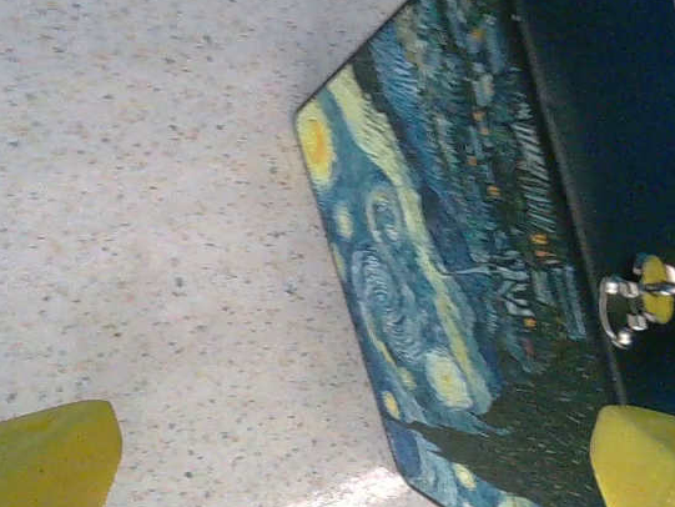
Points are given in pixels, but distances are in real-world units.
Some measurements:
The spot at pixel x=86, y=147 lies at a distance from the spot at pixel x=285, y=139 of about 4 in.
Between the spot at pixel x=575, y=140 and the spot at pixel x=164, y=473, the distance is 10 in.
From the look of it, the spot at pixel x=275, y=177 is 12 in from the camera.
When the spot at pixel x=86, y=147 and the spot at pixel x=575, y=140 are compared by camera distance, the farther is the spot at pixel x=86, y=147.
